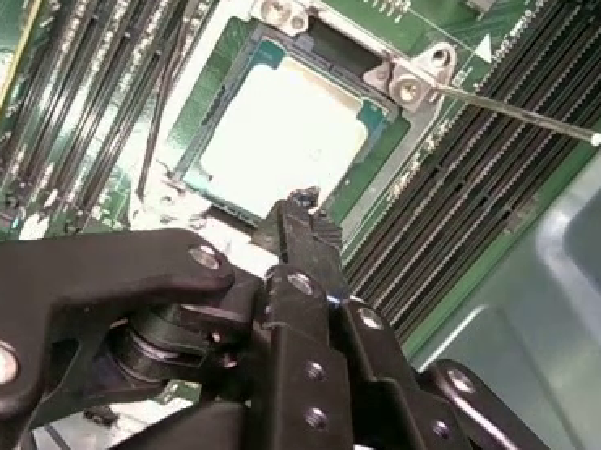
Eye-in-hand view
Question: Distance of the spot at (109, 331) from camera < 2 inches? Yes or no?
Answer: No

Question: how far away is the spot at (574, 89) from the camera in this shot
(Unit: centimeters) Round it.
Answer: 21 centimeters

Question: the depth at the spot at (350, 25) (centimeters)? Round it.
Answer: 19 centimeters

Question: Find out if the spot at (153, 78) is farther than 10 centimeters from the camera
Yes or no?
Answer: Yes

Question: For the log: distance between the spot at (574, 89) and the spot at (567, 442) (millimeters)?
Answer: 106 millimeters

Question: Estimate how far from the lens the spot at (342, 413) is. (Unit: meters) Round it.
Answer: 0.09 meters

